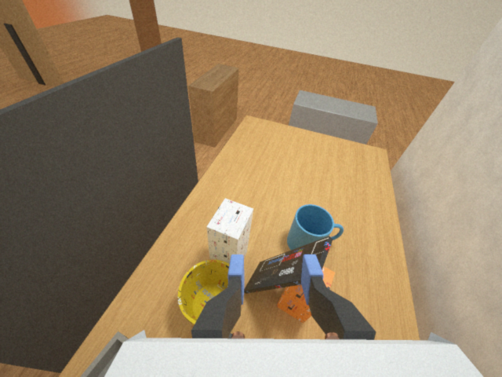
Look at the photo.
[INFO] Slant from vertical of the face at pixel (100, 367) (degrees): 2
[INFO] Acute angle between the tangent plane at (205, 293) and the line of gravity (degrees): 90
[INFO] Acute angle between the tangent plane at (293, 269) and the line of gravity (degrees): 26
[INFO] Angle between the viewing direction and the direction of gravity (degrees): 44
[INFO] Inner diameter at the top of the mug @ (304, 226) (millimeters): 85
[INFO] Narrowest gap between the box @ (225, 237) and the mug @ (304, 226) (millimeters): 112
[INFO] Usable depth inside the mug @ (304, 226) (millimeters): 102
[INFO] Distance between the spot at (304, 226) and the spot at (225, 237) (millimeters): 297
